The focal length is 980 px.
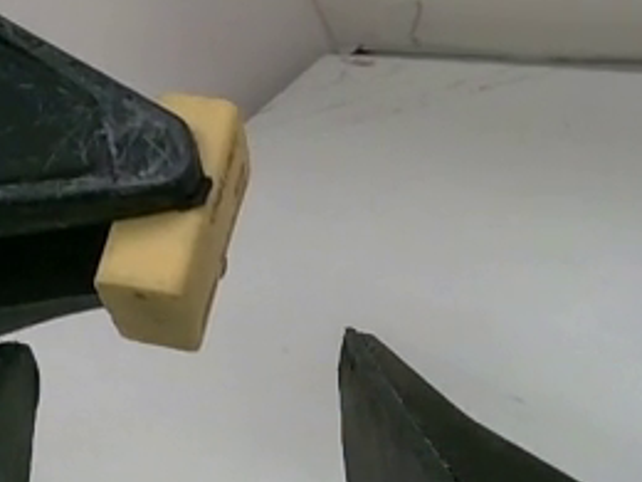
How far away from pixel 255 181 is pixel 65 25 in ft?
0.643

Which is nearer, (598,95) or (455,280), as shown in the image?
(455,280)

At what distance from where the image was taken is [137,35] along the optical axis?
2.614 feet

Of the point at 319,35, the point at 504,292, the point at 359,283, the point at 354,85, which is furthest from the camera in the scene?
the point at 319,35

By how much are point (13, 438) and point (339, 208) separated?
55.0 cm

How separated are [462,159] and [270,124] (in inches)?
8.28

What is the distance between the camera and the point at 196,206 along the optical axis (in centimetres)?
13.6

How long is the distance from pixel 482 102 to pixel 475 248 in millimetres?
169

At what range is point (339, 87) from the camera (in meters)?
0.822

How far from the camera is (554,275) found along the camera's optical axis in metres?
0.536

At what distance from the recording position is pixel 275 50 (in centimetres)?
89.1

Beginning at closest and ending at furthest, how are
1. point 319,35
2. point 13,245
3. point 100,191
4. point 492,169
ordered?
point 100,191, point 13,245, point 492,169, point 319,35

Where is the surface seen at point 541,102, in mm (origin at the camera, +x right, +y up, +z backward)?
(148, 94, -681)

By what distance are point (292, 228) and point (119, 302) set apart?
1.771ft

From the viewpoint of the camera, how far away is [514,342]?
507 millimetres

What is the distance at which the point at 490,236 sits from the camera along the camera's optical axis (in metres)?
0.584

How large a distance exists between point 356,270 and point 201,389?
0.120 m

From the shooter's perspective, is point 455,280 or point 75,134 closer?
point 75,134

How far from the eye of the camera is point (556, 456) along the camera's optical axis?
44.2 cm

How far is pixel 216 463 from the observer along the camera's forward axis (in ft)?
1.702

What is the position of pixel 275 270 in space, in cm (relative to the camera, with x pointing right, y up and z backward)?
(-3.1, -1.9, -64.1)

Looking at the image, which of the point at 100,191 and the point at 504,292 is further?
the point at 504,292

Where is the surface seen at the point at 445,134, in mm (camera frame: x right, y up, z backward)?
(85, 74, -694)
